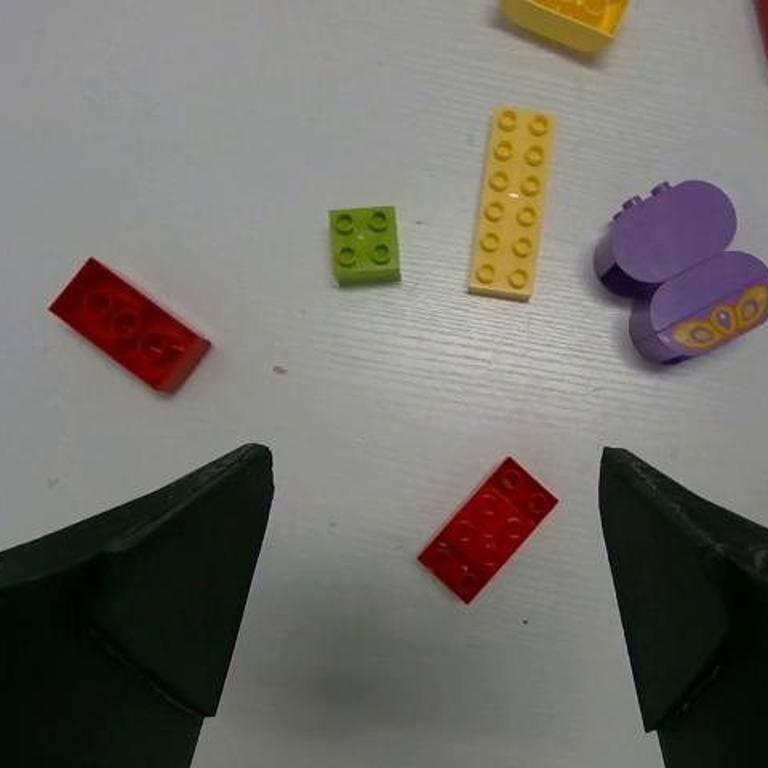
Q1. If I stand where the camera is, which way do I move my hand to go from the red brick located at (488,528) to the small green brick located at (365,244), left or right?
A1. Left.

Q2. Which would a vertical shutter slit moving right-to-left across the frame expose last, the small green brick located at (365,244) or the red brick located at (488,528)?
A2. The small green brick.

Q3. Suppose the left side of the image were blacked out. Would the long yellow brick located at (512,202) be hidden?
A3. No.

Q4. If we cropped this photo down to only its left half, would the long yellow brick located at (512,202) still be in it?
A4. No.

